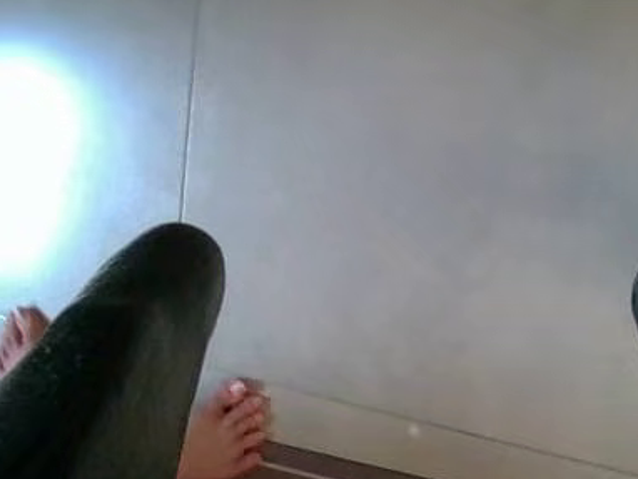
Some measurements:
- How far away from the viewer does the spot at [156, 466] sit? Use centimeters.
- 7.6 centimetres.
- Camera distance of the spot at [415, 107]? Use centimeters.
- 60.1 centimetres.
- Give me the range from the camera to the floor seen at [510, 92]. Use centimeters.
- 57.4 centimetres.
